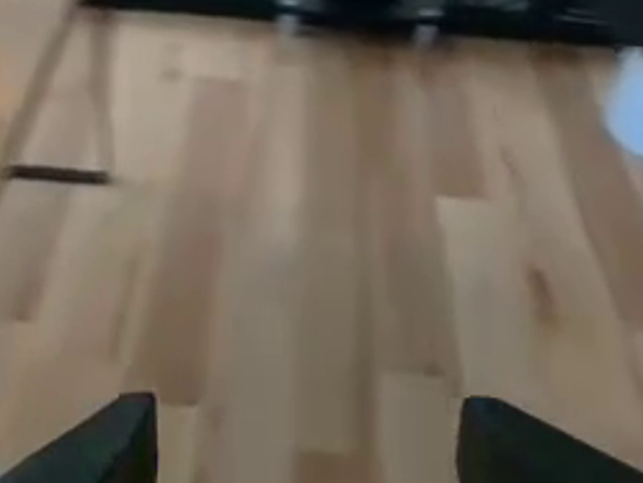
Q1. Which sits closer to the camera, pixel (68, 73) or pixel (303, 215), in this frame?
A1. Pixel (303, 215) is the nearer one.

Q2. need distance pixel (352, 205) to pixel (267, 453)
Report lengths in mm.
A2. Estimated: 188 millimeters.

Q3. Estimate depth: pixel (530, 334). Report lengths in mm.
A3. The depth is 461 millimeters.

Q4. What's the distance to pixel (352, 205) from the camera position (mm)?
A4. Maybe 523 millimeters.

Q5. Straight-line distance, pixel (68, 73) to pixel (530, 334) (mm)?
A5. Approximately 367 millimeters.

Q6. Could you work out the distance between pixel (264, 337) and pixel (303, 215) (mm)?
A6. Roughly 101 millimeters.

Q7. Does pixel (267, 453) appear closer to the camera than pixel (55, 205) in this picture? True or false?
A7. True.

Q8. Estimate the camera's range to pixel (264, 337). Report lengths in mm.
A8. I'd estimate 437 millimeters.

